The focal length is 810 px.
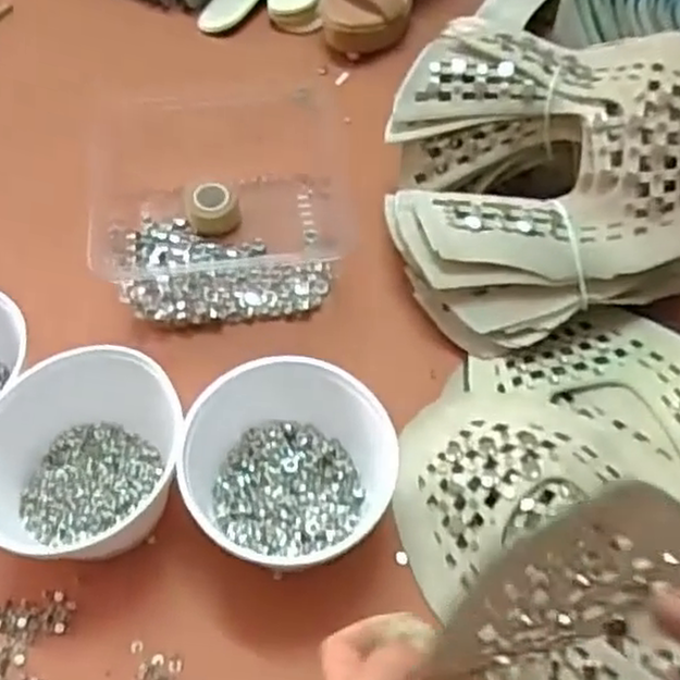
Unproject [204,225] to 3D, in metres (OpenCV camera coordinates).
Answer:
(-0.113, -0.095, 0.665)

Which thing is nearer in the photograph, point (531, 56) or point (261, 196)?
point (531, 56)

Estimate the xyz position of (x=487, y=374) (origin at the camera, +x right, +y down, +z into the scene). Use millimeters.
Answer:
(107, 25, 591)

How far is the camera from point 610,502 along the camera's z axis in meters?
0.325

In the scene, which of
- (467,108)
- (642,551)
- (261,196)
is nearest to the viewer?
(642,551)

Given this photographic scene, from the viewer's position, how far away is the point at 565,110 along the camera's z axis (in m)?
0.612

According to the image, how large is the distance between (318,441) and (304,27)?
50.0 cm

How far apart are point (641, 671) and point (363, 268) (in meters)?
0.348

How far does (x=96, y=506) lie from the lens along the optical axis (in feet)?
1.700

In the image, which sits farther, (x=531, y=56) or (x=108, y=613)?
(x=531, y=56)

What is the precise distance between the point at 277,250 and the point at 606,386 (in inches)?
11.01

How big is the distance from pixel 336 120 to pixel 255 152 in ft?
0.279

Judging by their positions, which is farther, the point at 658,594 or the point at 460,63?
the point at 460,63

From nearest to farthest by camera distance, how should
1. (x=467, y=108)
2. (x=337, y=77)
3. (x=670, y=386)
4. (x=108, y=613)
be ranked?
(x=108, y=613)
(x=670, y=386)
(x=467, y=108)
(x=337, y=77)

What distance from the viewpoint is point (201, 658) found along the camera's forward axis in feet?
1.603

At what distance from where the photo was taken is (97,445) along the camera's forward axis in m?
0.549

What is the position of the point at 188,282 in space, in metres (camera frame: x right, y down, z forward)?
(-0.120, -0.046, 0.637)

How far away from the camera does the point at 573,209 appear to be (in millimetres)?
600

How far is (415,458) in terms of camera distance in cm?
56.0

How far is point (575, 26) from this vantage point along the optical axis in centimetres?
78.4

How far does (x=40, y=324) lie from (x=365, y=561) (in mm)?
333

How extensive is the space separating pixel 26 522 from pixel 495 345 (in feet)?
1.131

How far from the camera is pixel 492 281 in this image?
23.13 inches
